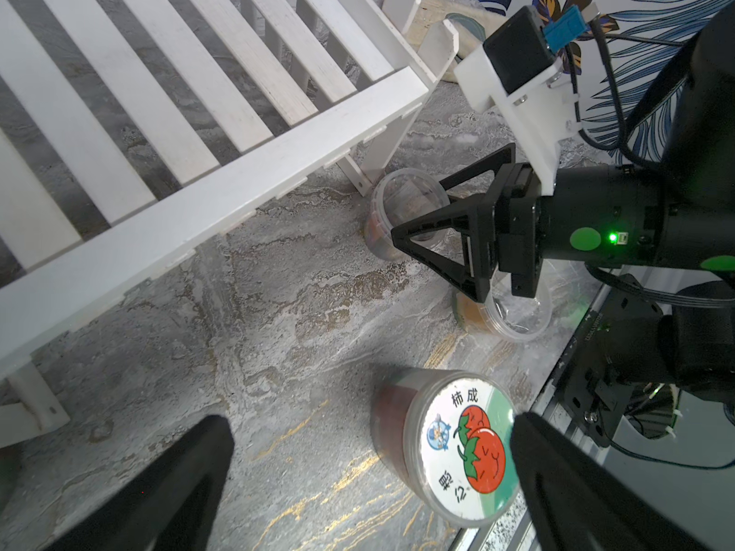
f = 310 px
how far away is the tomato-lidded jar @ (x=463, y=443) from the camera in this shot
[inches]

7.9 in

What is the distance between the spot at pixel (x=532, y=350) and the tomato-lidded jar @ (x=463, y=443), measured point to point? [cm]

17.8 cm

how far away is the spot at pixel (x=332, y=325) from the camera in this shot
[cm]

27.9 cm

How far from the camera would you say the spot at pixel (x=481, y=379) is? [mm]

213 mm

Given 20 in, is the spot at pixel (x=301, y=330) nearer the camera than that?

yep

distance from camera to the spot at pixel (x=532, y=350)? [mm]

333 mm

